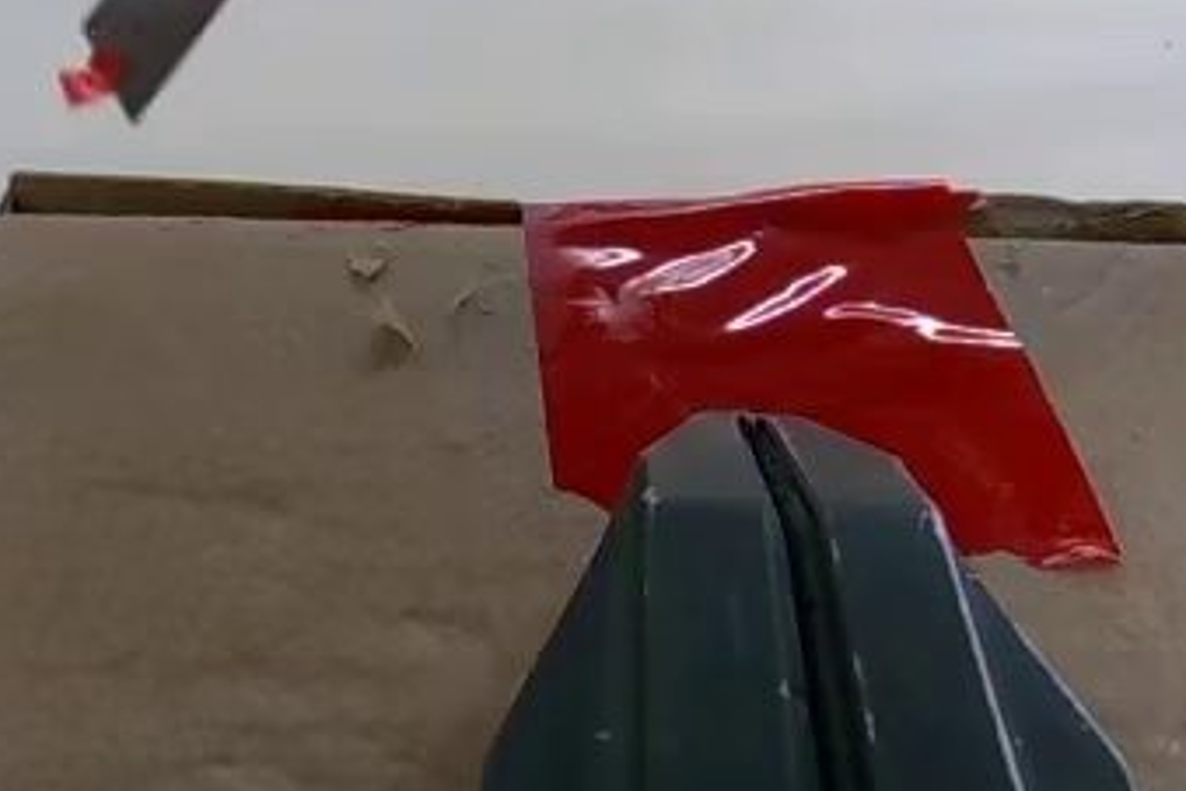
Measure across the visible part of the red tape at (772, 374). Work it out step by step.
Physical size ≈ 4.6 cm
Edges: (540, 374), (1033, 374)
Size in pixels = 1033 - 540 = 493 px
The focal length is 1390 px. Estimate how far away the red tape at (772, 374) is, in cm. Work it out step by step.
Depth = focal length × physical size / size in pixels = 1390 × 4.6 / 493 = 13.0 cm
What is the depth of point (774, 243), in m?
0.141
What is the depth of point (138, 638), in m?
0.098
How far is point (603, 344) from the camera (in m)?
0.127
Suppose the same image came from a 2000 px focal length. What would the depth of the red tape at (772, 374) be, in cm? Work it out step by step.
Depth = focal length × physical size / size in pixels = 2000 × 4.6 / 493 = 18.7 cm
